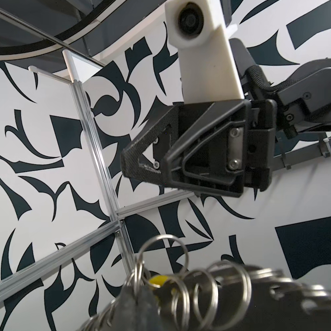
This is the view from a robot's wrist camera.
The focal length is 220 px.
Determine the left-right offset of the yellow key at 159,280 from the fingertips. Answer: It's 12 mm right.
